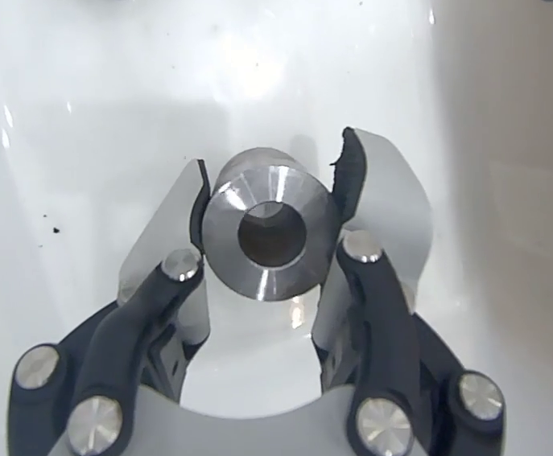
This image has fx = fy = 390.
Prompt: For this photo, is the surface at (546, 450) or the surface at (489, 39) closer to the camera?
Response: The surface at (489, 39), by the look of it.

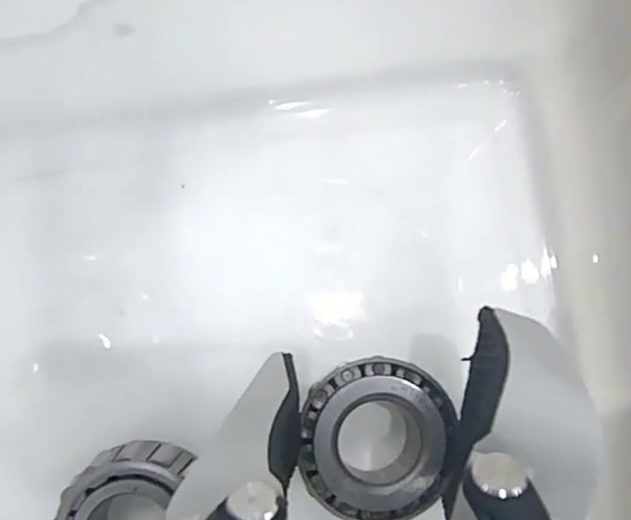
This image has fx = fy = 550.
Prompt: For this photo, is the bearing located at (383, 461) or the surface at (274, 112) closer to the camera?
Response: The bearing located at (383, 461), by the look of it.

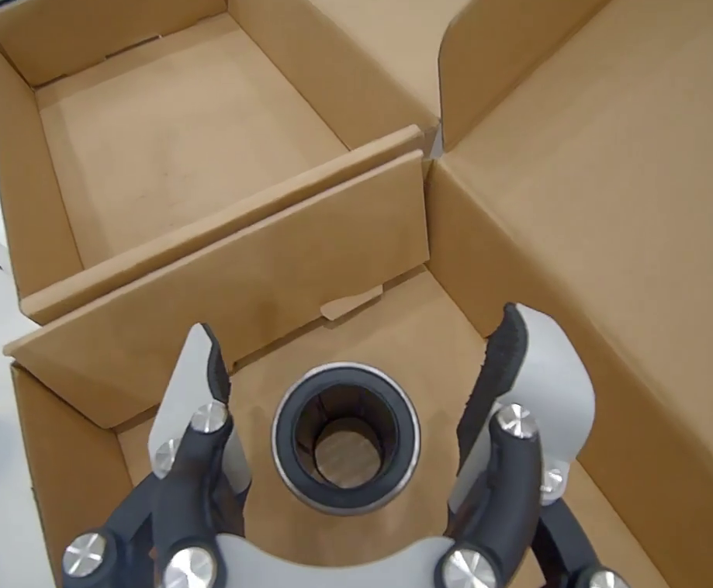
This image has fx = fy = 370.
Prompt: For this photo, is the surface at (682, 198) or the surface at (275, 266) closer to the camera?
Response: The surface at (682, 198), by the look of it.

